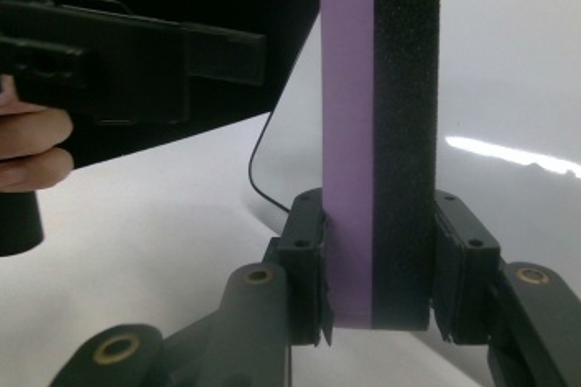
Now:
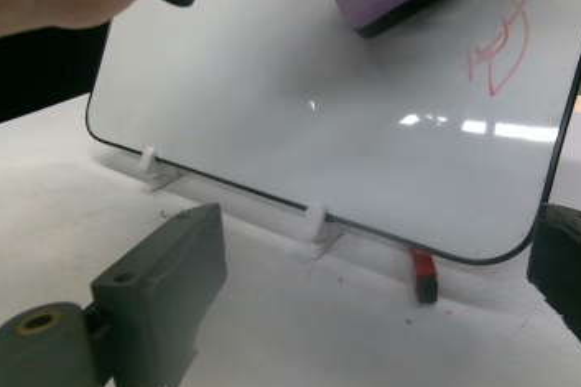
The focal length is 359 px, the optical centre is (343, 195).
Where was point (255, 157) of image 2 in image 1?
hidden
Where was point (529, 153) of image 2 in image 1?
out of view
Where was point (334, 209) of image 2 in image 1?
out of view
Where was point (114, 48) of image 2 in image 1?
[294, 99]
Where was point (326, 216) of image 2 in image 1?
out of view
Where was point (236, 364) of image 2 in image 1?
out of view
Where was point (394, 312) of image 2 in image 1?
out of view
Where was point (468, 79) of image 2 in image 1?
out of view
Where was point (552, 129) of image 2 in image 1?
out of view
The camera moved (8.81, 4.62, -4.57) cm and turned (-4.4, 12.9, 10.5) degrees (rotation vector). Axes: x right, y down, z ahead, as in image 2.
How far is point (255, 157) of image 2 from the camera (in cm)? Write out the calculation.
In image 1: hidden, so can't triangulate
Estimated depth ≈ 24.3 cm
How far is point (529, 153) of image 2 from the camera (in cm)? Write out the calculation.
In image 1: out of view, so can't triangulate
Estimated depth ≈ 17.3 cm
